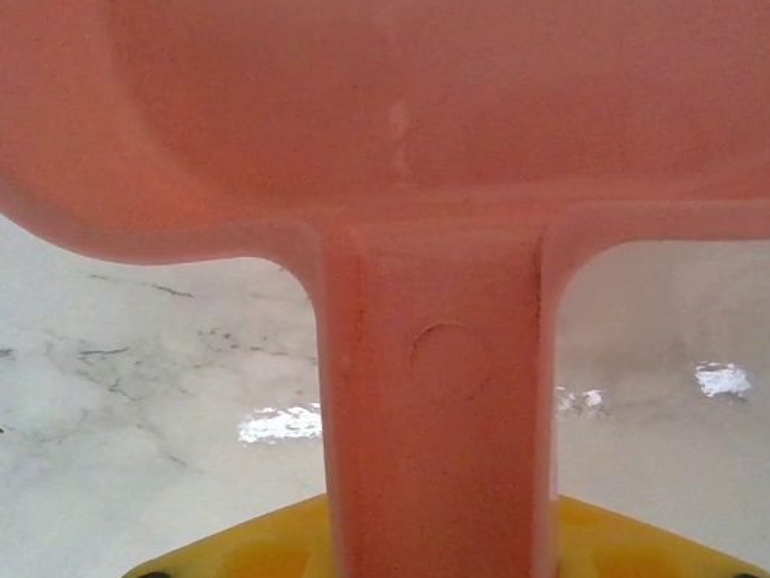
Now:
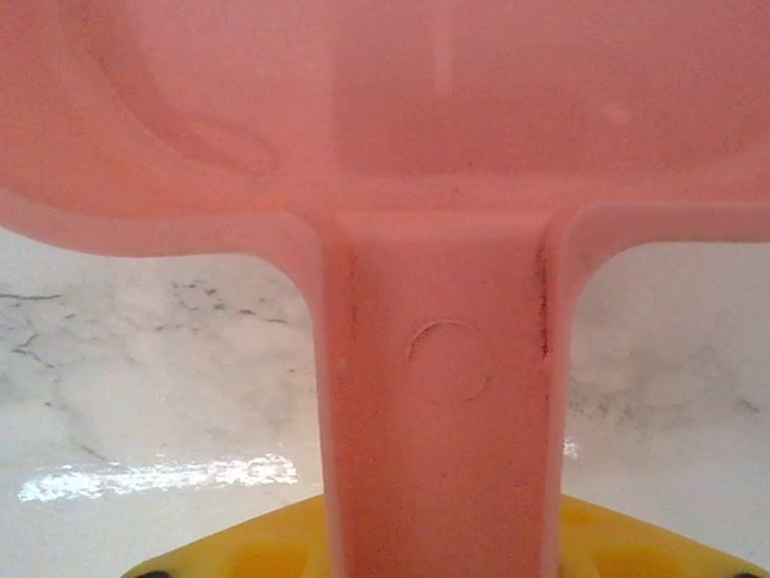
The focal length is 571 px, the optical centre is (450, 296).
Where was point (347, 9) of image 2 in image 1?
[269, 98]
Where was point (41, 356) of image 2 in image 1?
[126, 392]
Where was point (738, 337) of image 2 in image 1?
[705, 332]
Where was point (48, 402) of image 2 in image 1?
[138, 424]
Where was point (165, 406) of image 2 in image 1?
[215, 424]
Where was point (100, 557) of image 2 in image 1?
[197, 531]
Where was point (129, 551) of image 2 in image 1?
[215, 528]
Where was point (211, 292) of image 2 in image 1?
[227, 336]
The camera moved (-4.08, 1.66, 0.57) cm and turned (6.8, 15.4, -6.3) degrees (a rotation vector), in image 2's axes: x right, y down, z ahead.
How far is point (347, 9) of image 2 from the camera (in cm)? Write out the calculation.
Match in image 1: (269, 98)
Lens distortion: small
Without the rotation = (269, 98) rotated by (-6.8, -15.4, 6.3) degrees = (114, 123)
Parallax in x = 114 - 347 = -233 px
Pixels from centre = 114 - 450 = -336 px
Depth = (focal length · move right - pixels from centre · move ahead) / parallax = (571 · (-4.08) - (-336) · 0.57) / (-233) = (-2329.68 - (-191.52)) / (-233) = -2138.16 / (-233) = 9.2 cm
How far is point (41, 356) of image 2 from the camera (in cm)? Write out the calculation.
Match in image 1: (126, 392)
Lens distortion: small
Without the rotation = (126, 392) rotated by (-6.8, -15.4, 6.3) degrees = (-151, 439)
Parallax in x = -151 - 41 = -192 px
Pixels from centre = -151 - 450 = -601 px
Depth = (focal length · move right - pixels from centre · move ahead) / parallax = (571 · (-4.08) - (-601) · 0.57) / (-192) = (-2329.68 - (-342.57)) / (-192) = -1987.11 / (-192) = 10.3 cm
